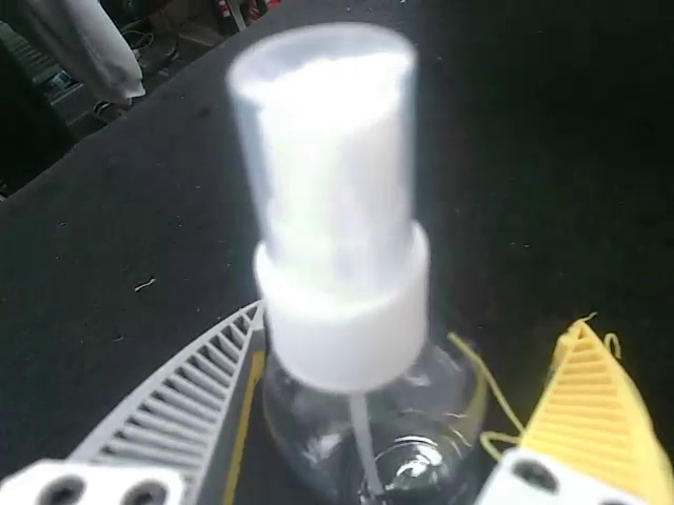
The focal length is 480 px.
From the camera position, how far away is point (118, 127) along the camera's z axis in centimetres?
38.0

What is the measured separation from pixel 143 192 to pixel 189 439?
0.252 m

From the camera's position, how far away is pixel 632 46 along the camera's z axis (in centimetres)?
28.2

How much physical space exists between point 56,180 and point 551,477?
368mm

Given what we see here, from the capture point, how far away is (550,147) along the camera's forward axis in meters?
0.245

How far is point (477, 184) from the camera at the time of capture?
0.240 metres

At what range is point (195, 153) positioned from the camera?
0.326m

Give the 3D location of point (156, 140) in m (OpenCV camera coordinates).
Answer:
(-0.123, -0.077, 0.351)

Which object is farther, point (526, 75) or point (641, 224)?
point (526, 75)

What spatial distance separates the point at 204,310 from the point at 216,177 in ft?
0.339

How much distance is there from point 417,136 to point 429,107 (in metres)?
0.028

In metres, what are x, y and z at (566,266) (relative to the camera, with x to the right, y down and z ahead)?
(0.099, 0.008, 0.197)

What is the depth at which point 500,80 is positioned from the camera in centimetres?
29.2

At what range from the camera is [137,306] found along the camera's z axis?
24.3 cm

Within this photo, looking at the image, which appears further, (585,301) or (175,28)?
(175,28)

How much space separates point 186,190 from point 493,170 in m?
0.180

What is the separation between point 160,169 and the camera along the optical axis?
1.059 ft

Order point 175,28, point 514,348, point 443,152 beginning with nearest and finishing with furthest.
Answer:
point 514,348 < point 443,152 < point 175,28

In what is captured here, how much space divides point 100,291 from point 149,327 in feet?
0.152

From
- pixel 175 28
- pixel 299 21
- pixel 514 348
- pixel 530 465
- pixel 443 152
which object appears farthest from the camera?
pixel 175 28

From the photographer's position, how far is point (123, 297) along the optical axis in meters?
0.250

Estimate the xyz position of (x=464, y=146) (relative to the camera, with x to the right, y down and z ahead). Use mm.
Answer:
(76, -54, 261)
